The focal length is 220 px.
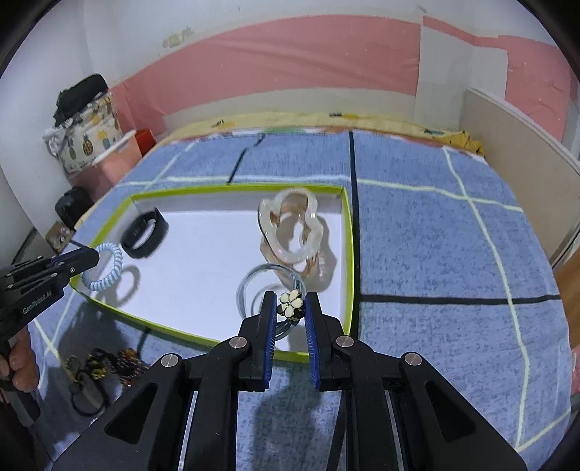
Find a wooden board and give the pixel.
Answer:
(518, 152)

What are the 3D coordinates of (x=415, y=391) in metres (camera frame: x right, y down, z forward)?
(0.037, 0.044, 0.048)

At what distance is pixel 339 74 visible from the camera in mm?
937

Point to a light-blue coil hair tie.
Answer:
[105, 268]

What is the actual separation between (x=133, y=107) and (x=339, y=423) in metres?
2.140

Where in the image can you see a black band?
(144,233)

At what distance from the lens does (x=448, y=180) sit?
25.2 cm

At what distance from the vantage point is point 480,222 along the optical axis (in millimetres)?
198

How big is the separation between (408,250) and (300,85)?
4.098 feet

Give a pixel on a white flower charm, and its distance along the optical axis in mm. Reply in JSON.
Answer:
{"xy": [290, 302], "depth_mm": 117}

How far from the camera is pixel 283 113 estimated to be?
4.013 ft

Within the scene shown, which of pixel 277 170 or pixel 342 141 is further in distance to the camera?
pixel 342 141

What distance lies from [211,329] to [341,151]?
0.278 metres

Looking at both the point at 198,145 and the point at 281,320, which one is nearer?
the point at 281,320

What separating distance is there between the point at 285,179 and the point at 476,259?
0.790 ft

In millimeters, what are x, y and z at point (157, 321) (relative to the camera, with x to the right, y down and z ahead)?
(-111, 66, 157)

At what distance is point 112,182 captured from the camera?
1000mm

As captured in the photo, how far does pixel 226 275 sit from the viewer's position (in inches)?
7.26

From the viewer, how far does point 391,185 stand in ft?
0.821

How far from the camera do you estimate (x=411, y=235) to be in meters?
0.196
